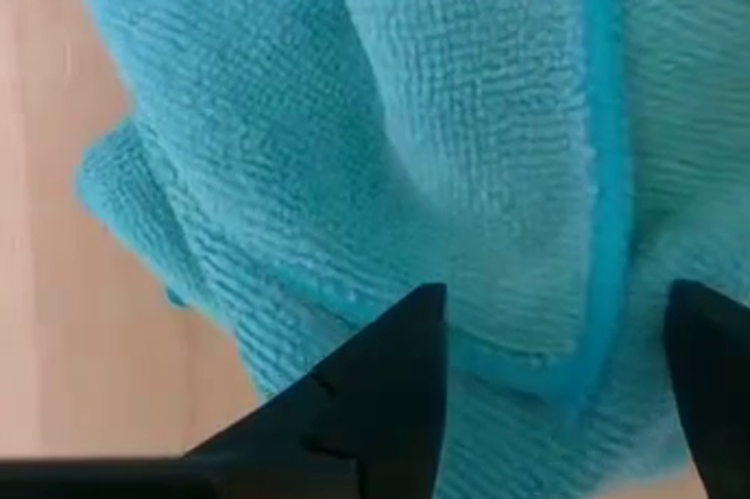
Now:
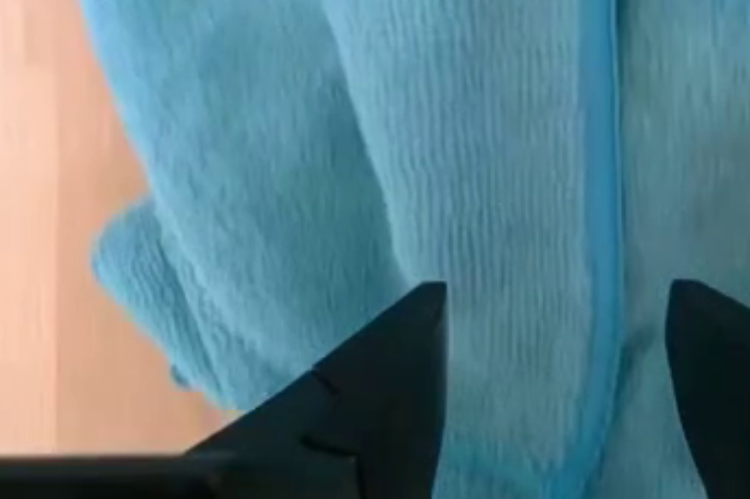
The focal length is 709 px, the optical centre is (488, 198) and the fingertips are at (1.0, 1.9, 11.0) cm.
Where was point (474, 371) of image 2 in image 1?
[476, 263]
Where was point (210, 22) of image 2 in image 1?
out of view
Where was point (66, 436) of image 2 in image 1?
[53, 374]
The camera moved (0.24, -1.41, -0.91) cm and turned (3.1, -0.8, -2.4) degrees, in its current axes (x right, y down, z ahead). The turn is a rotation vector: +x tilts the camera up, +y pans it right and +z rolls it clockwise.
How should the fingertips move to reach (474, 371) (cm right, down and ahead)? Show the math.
In image 1: (476, 263)
Lens distortion: small
Corrected for the turn = (476, 263) rotated by (-3.1, 0.8, 2.4) degrees = (482, 302)
Shift in y = 302 - 371 = -69 px
Pixels from centre = 302 - 198 = 104 px
Depth = (focal length * move down - pixels from centre * move ahead) / shift = (709 * (-1.41) - 104 * (-0.91)) / (-69) = (-999.69 - (-94.64)) / (-69) = -905.05 / (-69) = 13.1 cm
Right of the camera = (x - centre x) * depth / focal length = (474 - 488) * 13.1 / 709 = -0.3 cm
Down from the camera = (y - centre y) * depth / focal length = (371 - 198) * 13.1 / 709 = 3.2 cm
From the fingertips = (right, down, depth) - fingertips = (-0.3, 3.2, 13.1) - (1.0, 1.9, 11.0) = (-1.3, 1.3, 2.1) cm
If I closed now, would that point be between the fingertips? no
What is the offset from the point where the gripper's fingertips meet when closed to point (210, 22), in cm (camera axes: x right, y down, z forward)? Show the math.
In image 1: out of view, so can't triangulate
Estimated depth ≈ 14.9 cm
Right of the camera = (x - centre x) * depth / focal length = (210 - 488) * 14.9 / 709 = -5.8 cm
Down from the camera = (y - centre y) * depth / focal length = (22 - 198) * 14.9 / 709 = -3.7 cm
From the fingertips = (right, down, depth) - fingertips = (-5.8, -3.7, 14.9) - (1.0, 1.9, 11.0) = (-6.8, -5.6, 3.9) cm
If I closed now, would that point be between the fingertips? no
